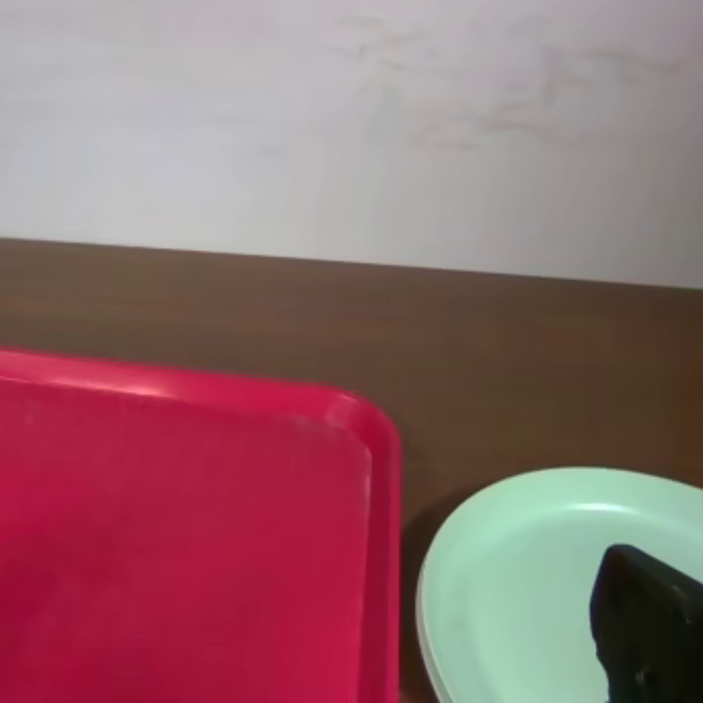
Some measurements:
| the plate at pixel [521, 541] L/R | right |
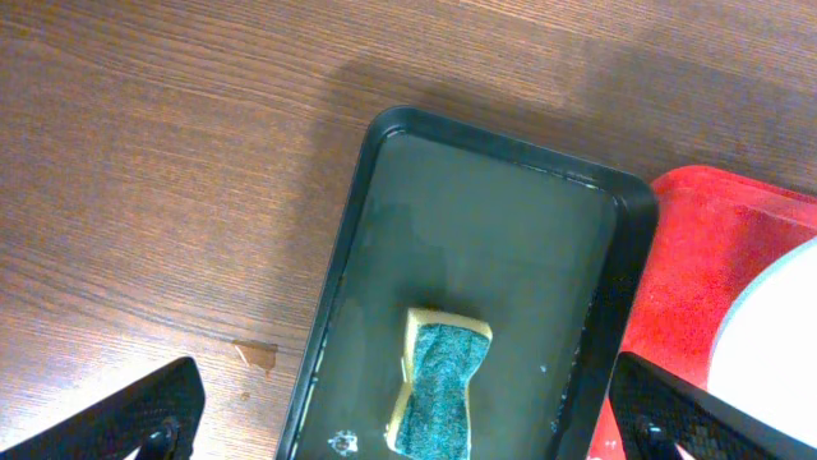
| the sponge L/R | right |
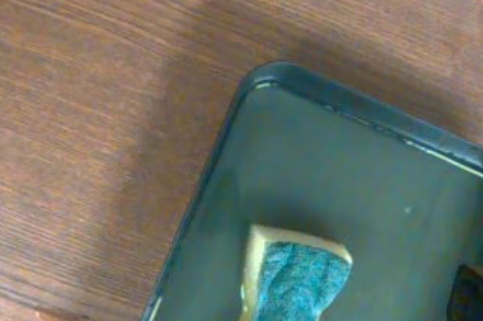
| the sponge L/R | right |
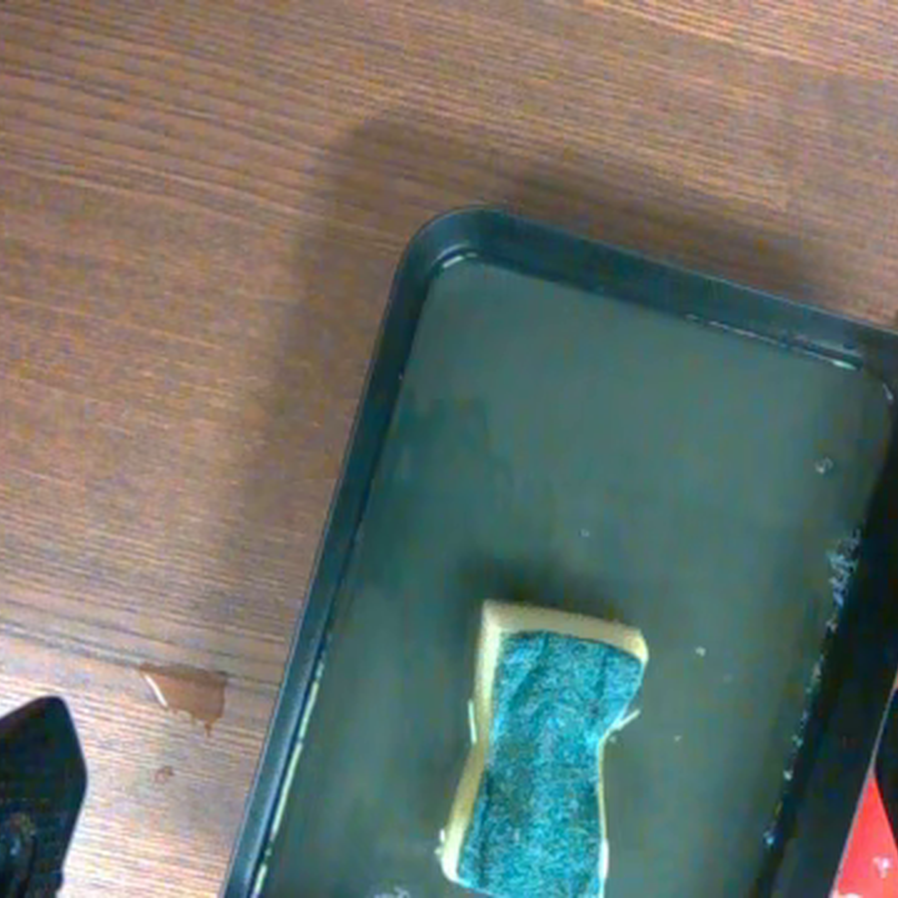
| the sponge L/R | right |
